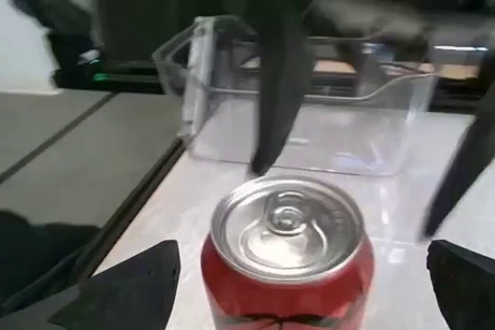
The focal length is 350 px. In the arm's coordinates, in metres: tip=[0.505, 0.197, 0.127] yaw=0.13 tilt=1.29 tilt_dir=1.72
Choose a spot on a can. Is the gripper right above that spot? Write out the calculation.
Can: at (289, 268)
Spot straight below the gripper: (306, 254)
Gap right in the image ≈ -0.005 m
Gap up in the image ≈ -0.008 m
Image right, in the arm's axes = (cos(yaw), sin(yaw)) = (cos(0.13), sin(0.13)) = (0.992, 0.130)
Image up, in the arm's axes = (-sin(yaw), cos(yaw)) = (-0.130, 0.992)
Move = gap right × image right + gap up × image up = -0.005 × (0.992, 0.130) + (-0.008) × (-0.130, 0.992) = (-0.004, -0.009) m
Goal = tip + move = (0.505, 0.197) + (-0.004, -0.009) = (0.501, 0.188) m
Distance to move = √((-0.004)² + (-0.009)²) = 0.010 m
Lined up (within 0.02 m)? 0.010 < 0.02, so yes
